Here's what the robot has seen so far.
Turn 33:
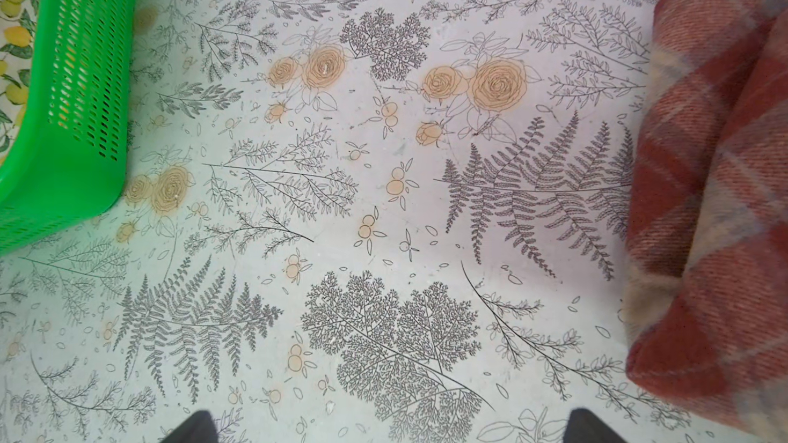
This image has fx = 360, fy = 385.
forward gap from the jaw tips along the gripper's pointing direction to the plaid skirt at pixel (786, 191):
8.4 cm.
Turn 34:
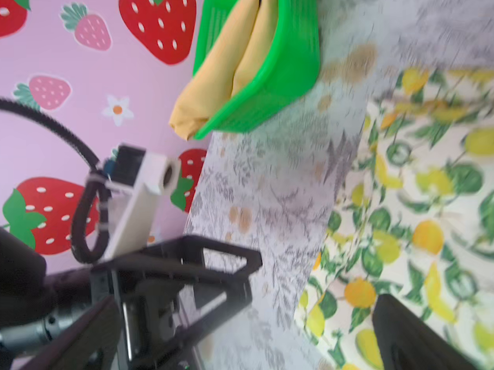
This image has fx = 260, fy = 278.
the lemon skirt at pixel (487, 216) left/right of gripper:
Right.
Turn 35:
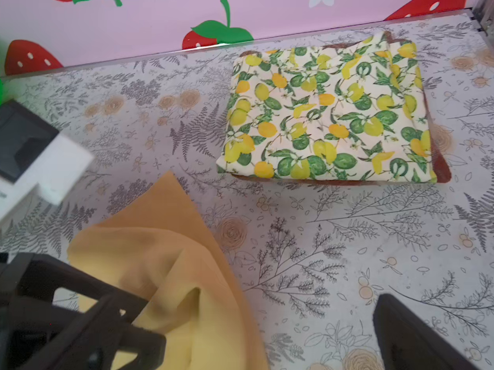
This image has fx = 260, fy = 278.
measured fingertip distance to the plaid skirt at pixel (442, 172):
29.6 cm.
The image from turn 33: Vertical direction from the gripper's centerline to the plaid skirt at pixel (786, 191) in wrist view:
Up.
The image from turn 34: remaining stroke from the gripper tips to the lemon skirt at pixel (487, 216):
6.6 cm.
